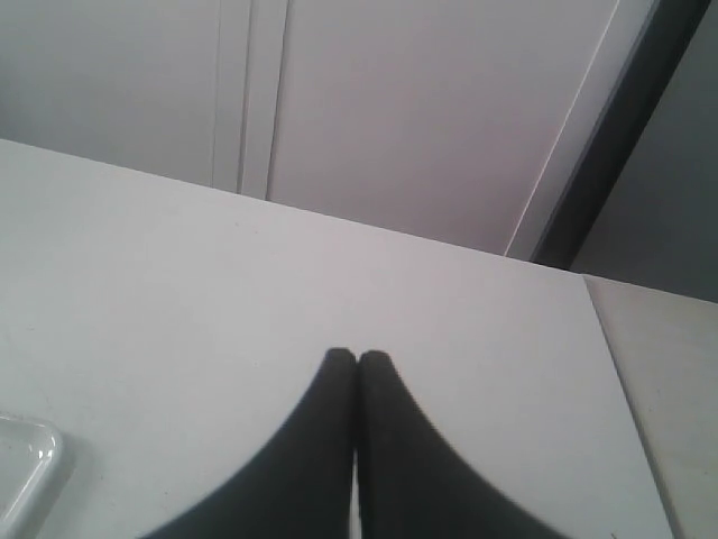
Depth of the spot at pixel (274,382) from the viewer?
Approximately 489 millimeters.
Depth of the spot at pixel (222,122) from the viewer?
Approximately 1137 millimeters.
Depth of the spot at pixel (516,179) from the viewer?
Approximately 1113 millimeters.
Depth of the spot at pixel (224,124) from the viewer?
Approximately 1138 millimeters.
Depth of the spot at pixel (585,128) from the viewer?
Approximately 1035 millimeters.
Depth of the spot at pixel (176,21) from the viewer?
Approximately 1049 millimeters.
